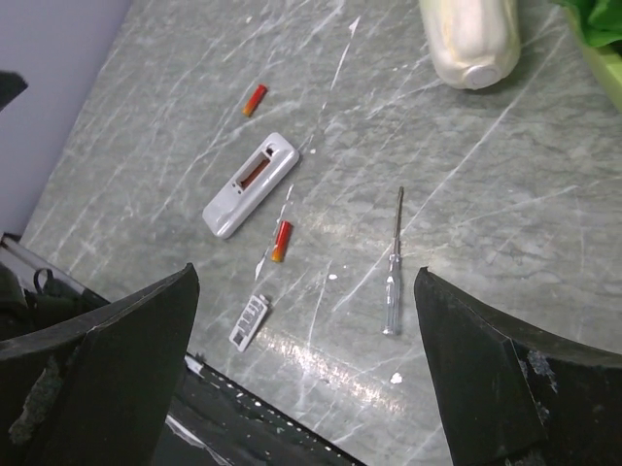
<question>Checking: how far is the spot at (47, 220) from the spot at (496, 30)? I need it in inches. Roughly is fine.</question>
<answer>27 in</answer>
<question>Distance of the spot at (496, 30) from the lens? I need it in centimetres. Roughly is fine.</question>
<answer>29 cm</answer>
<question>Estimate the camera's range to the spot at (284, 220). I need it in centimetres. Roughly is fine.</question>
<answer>40 cm</answer>
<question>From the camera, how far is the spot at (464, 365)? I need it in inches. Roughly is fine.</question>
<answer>4 in</answer>
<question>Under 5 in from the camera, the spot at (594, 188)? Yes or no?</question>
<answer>No</answer>
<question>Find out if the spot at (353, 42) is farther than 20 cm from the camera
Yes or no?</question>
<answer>Yes</answer>
